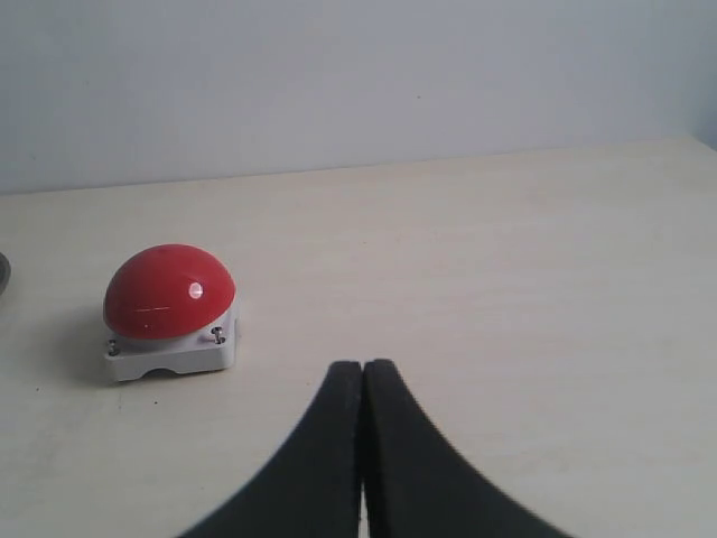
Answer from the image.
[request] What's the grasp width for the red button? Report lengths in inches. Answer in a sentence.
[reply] My estimate is 3.5 in.
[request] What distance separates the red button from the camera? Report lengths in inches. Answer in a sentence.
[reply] That's 14.2 in.
